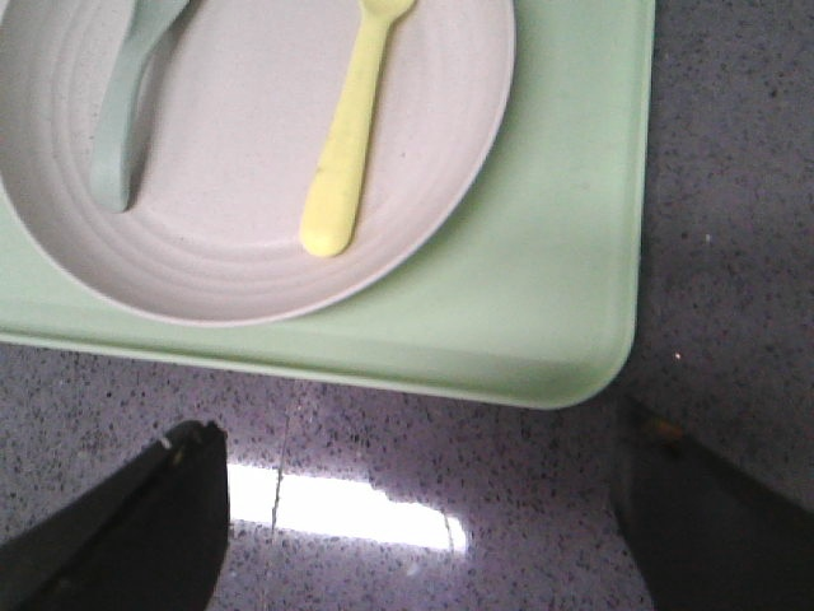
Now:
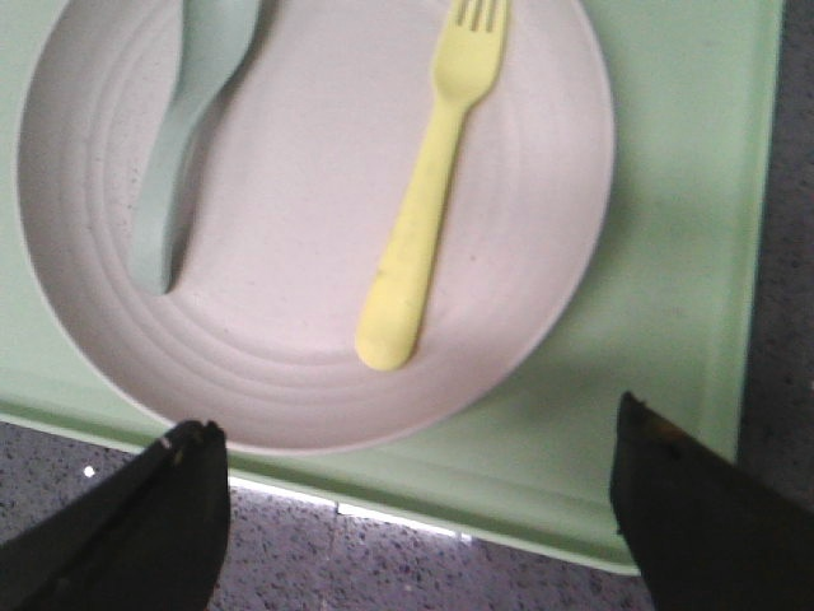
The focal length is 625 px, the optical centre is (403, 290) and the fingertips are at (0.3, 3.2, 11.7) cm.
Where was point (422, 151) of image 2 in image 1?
[353, 61]
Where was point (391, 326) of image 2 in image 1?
[330, 215]
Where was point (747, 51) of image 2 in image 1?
out of view
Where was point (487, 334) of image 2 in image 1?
[416, 213]
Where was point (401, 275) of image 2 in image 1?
[338, 169]
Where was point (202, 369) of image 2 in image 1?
[162, 273]
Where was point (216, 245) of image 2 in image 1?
[171, 163]
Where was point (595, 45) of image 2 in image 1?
out of view
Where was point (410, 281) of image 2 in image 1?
[346, 174]
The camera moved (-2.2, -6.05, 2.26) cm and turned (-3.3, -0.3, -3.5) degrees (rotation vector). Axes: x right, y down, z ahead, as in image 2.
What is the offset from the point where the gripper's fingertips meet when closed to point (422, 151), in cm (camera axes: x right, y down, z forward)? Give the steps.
Match in image 1: (353, 61)
Lens distortion: small
With the camera's turn undone = (353, 61) rotated by (3.3, 0.3, 3.5) degrees = (371, 17)
Disparity in y = 17 - 151 = -134 px
Pixels from centre = 17 - 290 = -273 px
Depth = (focal length × move down - pixels from centre × move ahead) / disparity = (625 × (-6.05) - (-273) × 2.26) / (-134) = (-3781.25 - (-616.98)) / (-134) = -3164.27 / (-134) = 23.6 cm
Right of the camera = (x - centre x) × depth / focal length = (422 - 403) × 23.6 / 625 = 0.7 cm
Down from the camera = (y - centre y) × depth / focal length = (151 - 290) × 23.6 / 625 = -5.2 cm
Offset = (right, down, depth) - fingertips = (0.7, -5.2, 23.6) - (0.3, 3.2, 11.7) = (0.4, -8.4, 11.9) cm
Would closing now pinch that exact spot? no
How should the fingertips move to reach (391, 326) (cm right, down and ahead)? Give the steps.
Match in image 1: (330, 215)
Lens distortion: small
With the camera's turn undone = (330, 215) rotated by (3.3, 0.3, 3.5) degrees = (339, 174)
Disparity in y = 174 - 326 = -152 px
Pixels from centre = 174 - 290 = -116 px
Depth = (focal length × move down - pixels from centre × move ahead) / disparity = (625 × (-6.05) - (-116) × 2.26) / (-152) = (-3781.25 - (-262.16)) / (-152) = -3519.09 / (-152) = 23.2 cm
Right of the camera = (x - centre x) × depth / focal length = (391 - 403) × 23.2 / 625 = -0.4 cm
Down from the camera = (y - centre y) × depth / focal length = (326 - 290) × 23.2 / 625 = 1.3 cm
Offset = (right, down, depth) - fingertips = (-0.4, 1.3, 23.2) - (0.3, 3.2, 11.7) = (-0.7, -1.9, 11.5) cm
Would closing now pinch that exact spot? no
